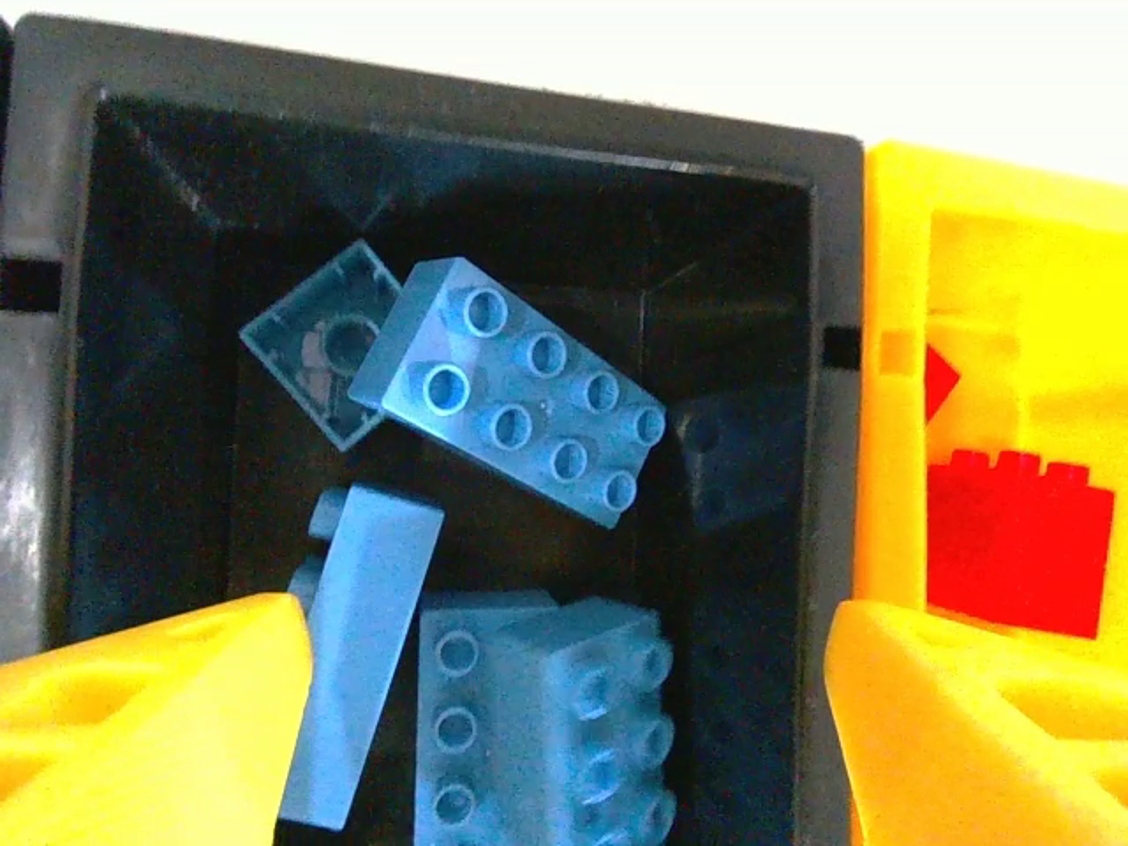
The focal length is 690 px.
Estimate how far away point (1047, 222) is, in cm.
11.8
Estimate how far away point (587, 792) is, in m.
0.135
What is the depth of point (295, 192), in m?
0.117
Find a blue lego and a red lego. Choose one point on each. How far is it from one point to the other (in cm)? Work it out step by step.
Blue lego: pixel (467, 365), depth ≈ 13.0 cm
Red lego: pixel (1016, 536), depth ≈ 16.8 cm
Offset in the image plane ≈ 13.5 cm
Depth offset = 16.8 − 13.0 = 3.8 cm
Total distance = √(offset in the image plane² + depth offset²) = √(13.5² + 3.8²) = 14.0 cm
